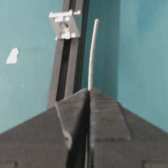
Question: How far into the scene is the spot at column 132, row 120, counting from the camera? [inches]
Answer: 4.1 in.

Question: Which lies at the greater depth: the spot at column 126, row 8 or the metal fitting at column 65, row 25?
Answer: The spot at column 126, row 8.

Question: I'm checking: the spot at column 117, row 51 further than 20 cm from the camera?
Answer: Yes.

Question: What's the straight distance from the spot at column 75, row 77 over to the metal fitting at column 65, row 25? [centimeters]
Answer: 4.4 cm.

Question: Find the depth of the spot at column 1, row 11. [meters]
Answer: 0.395 m.

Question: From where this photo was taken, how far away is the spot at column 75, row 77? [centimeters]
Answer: 28.0 cm.

